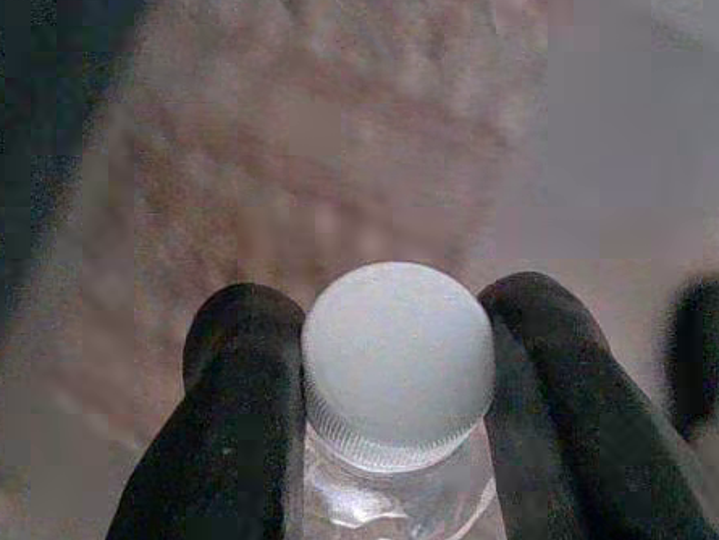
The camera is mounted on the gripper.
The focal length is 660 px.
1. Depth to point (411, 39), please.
about 64.3 centimetres
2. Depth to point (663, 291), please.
about 60.5 centimetres
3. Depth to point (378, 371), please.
about 8.8 centimetres
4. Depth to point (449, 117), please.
about 64.3 centimetres
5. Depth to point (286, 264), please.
about 70.6 centimetres
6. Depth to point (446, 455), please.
about 9.4 centimetres
